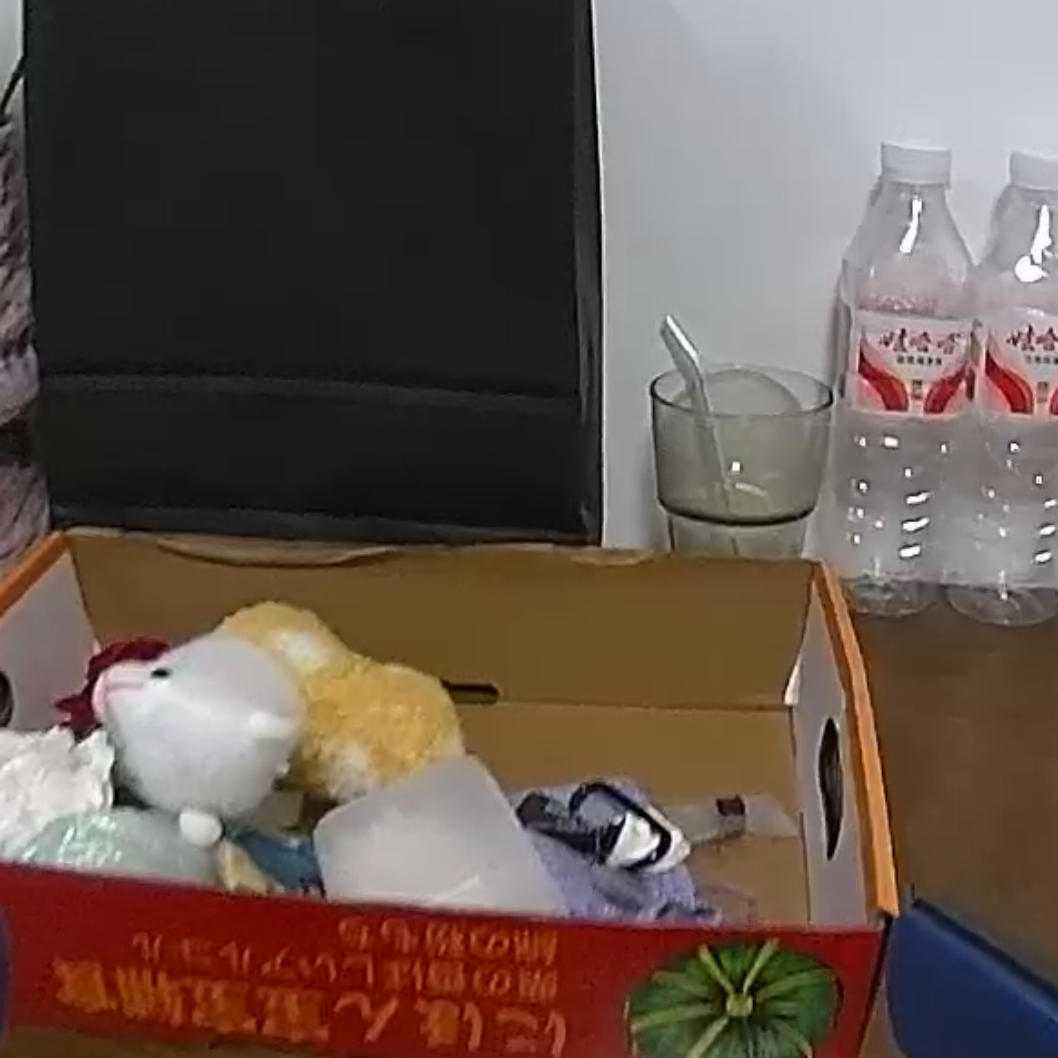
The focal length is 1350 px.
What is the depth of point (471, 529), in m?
0.590
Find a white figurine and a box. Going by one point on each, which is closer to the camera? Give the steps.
White figurine: pixel (200, 722), depth ≈ 41.3 cm
Box: pixel (677, 673), depth ≈ 55.4 cm
Depths: 41.3 < 55.4
Closer to the camera: white figurine
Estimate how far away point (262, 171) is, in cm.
55.0
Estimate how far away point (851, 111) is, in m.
0.589
